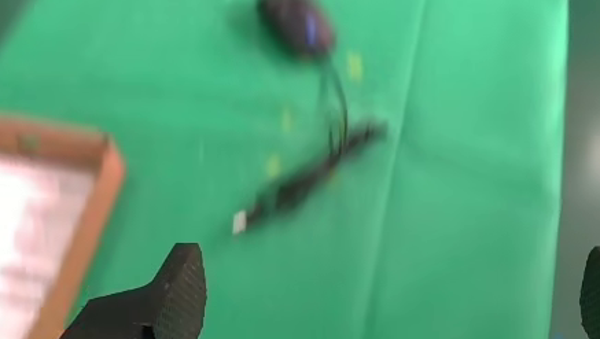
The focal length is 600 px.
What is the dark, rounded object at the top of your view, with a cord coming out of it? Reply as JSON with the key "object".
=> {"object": "computer mouse"}
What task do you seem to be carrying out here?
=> Possibly picking up a corded item
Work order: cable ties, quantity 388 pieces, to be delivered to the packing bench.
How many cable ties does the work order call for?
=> The work order calls for 388 pieces.
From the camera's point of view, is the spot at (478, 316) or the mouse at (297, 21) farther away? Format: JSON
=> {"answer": "mouse at (297, 21)"}
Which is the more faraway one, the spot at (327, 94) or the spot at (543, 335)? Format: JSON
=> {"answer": "spot at (327, 94)"}
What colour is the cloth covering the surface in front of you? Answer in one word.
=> Green
